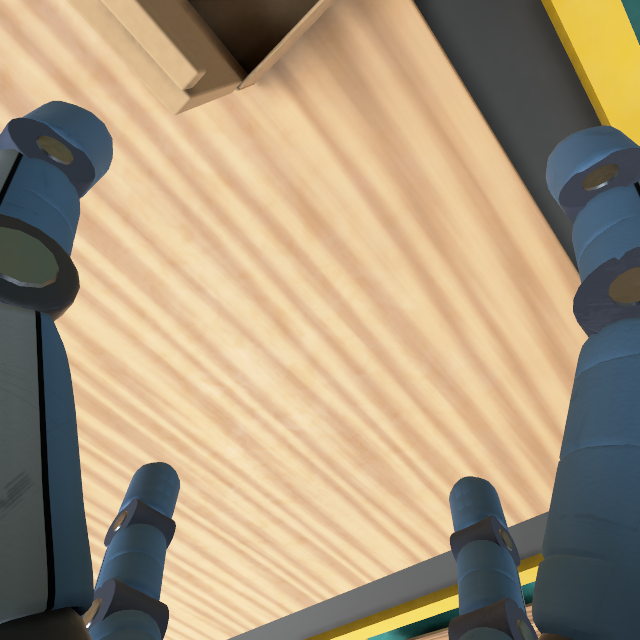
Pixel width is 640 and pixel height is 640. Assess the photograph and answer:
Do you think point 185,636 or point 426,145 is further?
point 185,636

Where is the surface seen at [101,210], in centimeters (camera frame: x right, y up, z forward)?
(-27.2, 13.6, 54.4)

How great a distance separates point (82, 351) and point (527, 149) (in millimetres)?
667

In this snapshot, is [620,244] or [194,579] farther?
[194,579]

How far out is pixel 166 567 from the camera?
38.07 inches

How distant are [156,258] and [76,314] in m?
0.160

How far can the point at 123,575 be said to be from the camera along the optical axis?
121mm

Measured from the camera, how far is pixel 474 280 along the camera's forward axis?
22.64 inches

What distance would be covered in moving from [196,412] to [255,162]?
416mm

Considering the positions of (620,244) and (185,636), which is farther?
(185,636)

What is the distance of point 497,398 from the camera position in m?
0.679

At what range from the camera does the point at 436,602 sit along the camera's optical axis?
1010mm

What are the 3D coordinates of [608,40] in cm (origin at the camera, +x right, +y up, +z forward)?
(28.8, 27.9, 43.7)

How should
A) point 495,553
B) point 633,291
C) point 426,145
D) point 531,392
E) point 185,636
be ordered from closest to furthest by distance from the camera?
1. point 633,291
2. point 495,553
3. point 426,145
4. point 531,392
5. point 185,636

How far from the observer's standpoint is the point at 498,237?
54.3 centimetres

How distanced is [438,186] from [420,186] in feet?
0.069

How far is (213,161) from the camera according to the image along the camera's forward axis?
508 millimetres

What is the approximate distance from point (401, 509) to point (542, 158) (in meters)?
0.643

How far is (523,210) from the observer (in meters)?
0.525

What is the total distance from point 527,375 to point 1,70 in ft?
2.497

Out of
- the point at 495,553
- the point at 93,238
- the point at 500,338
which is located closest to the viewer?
the point at 495,553

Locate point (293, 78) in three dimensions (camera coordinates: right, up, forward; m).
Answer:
(-0.028, 0.254, 0.461)

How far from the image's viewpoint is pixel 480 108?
0.492 m
